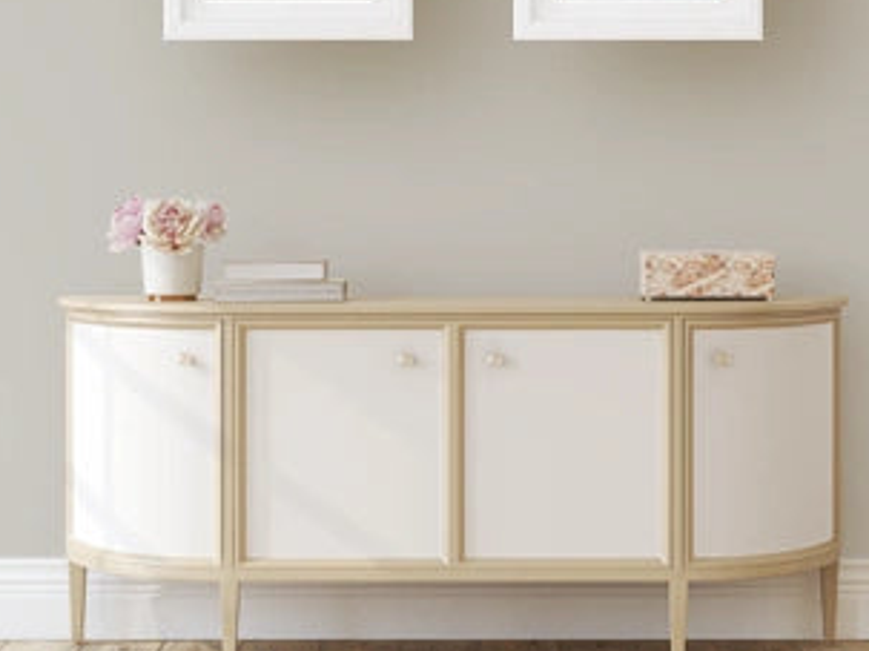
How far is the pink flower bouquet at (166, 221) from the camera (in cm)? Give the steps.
Endpoints: (108, 224), (226, 224)
True span ≈ 24.2 cm
Apparent span = 226 - 108 = 118 px
Focal length ≈ 1990 px
Depth = focal length * true span / apparent span = 1990 * 24.2 / 118 = 408.1 cm
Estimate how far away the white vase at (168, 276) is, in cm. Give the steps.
Endpoints: (141, 272), (204, 272)
True span ≈ 12.9 cm
Apparent span = 204 - 141 = 63 px
Depth = focal length * true span / apparent span = 1990 * 12.9 / 63 = 407.5 cm
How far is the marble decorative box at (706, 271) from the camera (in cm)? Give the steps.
Endpoints: (638, 275), (776, 275)
True span ≈ 28.4 cm
Apparent span = 776 - 638 = 138 px
Depth = focal length * true span / apparent span = 1990 * 28.4 / 138 = 409.5 cm
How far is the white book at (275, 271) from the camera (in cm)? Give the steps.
Endpoints: (222, 273), (328, 271)
True span ≈ 21.9 cm
Apparent span = sqrt((328 - 222)^2 + (273 - 271)^2) = 106 px
Depth = focal length * true span / apparent span = 1990 * 21.9 / 106 = 411.1 cm
